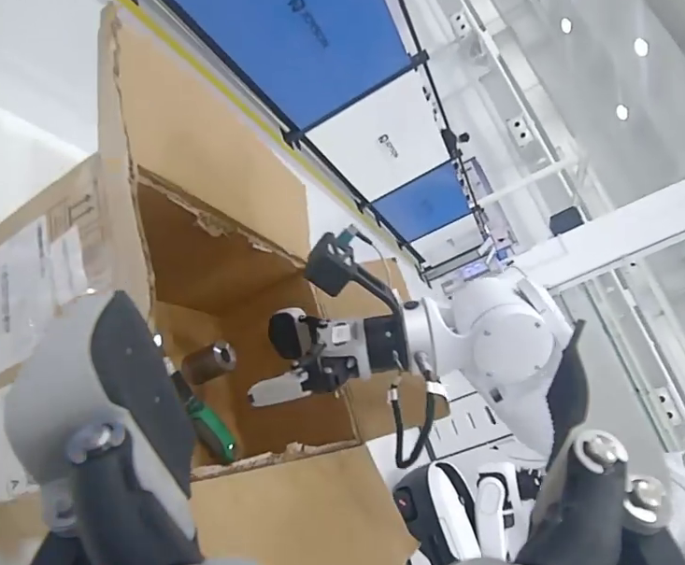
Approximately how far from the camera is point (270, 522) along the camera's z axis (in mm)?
304

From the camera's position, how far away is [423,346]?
40.7cm

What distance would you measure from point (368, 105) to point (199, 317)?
9.902 ft

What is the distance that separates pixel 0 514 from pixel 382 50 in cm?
309.7

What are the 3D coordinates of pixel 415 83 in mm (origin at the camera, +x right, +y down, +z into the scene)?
(518, -1413, 3204)

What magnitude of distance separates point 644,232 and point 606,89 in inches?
93.27

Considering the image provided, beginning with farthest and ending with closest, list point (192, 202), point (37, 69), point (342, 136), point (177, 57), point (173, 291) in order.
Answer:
point (342, 136) → point (177, 57) → point (37, 69) → point (173, 291) → point (192, 202)

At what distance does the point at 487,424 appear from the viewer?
315.5 centimetres

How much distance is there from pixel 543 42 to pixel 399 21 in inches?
214.68

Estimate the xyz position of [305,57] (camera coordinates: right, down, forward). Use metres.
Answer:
(-0.226, -1.369, 2.762)

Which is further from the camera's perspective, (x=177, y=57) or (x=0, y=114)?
(x=177, y=57)

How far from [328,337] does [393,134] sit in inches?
137.05

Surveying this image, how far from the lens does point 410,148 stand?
12.768 feet

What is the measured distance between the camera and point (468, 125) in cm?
688.6

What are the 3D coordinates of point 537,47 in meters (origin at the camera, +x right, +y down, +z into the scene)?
(3.019, -3.659, 6.880)

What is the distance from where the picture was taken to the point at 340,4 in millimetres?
2506

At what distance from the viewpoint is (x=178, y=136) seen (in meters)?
0.381

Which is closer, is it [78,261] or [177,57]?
[78,261]

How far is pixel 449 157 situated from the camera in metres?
4.129

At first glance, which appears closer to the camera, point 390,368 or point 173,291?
point 390,368

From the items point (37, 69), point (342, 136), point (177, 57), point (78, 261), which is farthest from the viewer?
point (342, 136)

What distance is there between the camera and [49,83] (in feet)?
4.811

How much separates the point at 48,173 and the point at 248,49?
2474mm
